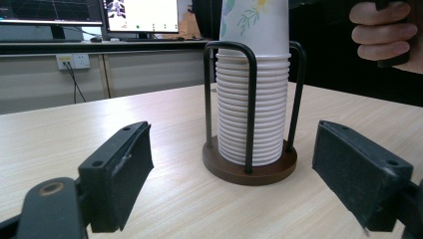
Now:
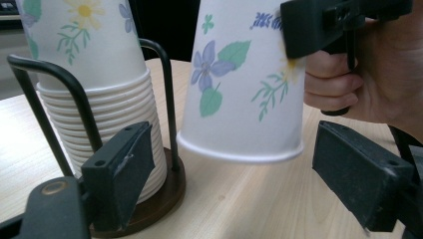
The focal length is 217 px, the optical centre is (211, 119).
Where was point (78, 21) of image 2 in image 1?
[255, 7]
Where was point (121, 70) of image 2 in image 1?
[273, 46]
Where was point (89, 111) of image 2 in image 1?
[250, 69]
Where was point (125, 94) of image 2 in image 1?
[272, 64]
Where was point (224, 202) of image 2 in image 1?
hidden
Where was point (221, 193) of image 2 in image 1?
hidden
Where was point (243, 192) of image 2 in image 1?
hidden
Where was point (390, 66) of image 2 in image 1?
out of view
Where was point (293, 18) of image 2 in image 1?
out of view
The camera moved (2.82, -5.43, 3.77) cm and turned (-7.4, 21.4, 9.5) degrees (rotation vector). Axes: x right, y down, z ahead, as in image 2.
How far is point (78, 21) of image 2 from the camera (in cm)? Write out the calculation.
Same point in image 1: (255, 7)
Lens distortion: small
With the camera's turn undone = (255, 7) rotated by (7.4, -21.4, -9.5) degrees = (150, -32)
Shift in x = 150 - 78 = 72 px
Pixels from centre = 150 - 211 = -61 px
Depth = (focal length × move right - pixels from centre × move ahead) / shift = (217 × 2.82 - (-61) × 3.77) / 72 = (611.94 - (-229.97)) / 72 = 841.91 / 72 = 11.7 cm
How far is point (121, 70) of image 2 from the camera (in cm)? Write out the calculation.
Same point in image 1: (273, 46)
Lens distortion: small
With the camera's turn undone = (273, 46) rotated by (7.4, -21.4, -9.5) degrees = (176, 13)
Shift in y = 13 - 70 = -57 px
Pixels from centre = 13 - 119 = -106 px
Depth = (focal length × move down - pixels from centre × move ahead) / shift = (217 × (-5.43) - (-106) × 3.77) / (-57) = (-1178.31 - (-399.62)) / (-57) = -778.69 / (-57) = 13.7 cm
